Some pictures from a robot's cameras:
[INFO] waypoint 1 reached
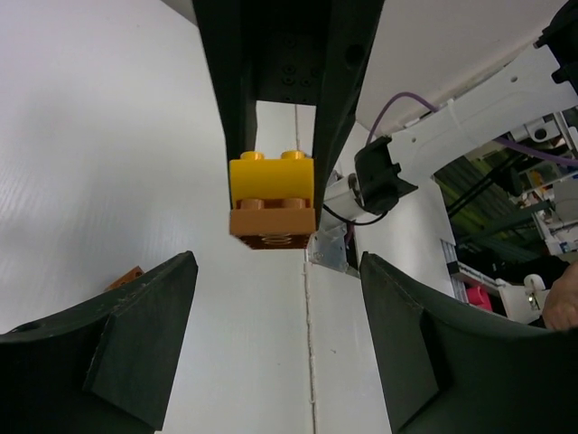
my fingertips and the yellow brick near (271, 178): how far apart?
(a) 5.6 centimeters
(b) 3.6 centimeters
(b)

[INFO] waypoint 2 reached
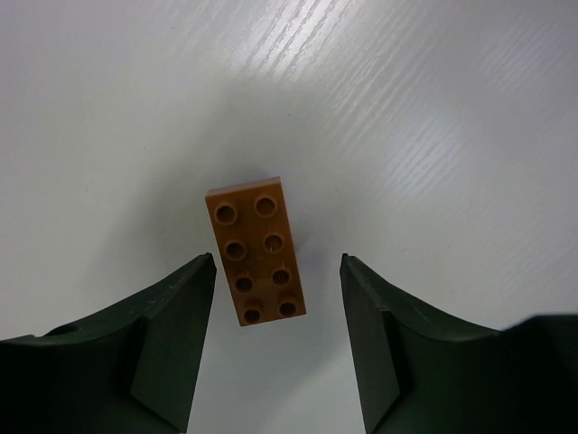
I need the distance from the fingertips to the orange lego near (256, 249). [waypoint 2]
1.0 centimeters

